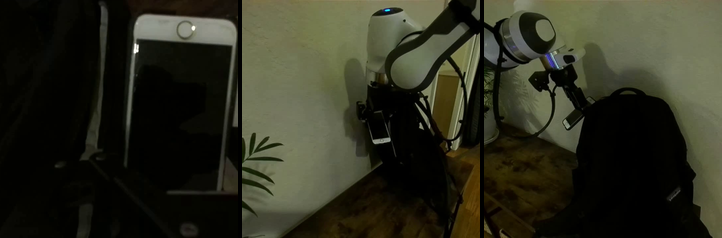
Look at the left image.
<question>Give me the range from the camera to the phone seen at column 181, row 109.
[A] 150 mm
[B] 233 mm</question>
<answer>[A] 150 mm</answer>
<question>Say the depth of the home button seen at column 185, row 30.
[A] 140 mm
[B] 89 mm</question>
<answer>[A] 140 mm</answer>
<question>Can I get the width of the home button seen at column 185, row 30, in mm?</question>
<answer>11 mm</answer>
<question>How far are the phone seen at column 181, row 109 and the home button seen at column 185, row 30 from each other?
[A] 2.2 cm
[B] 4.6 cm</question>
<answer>[B] 4.6 cm</answer>
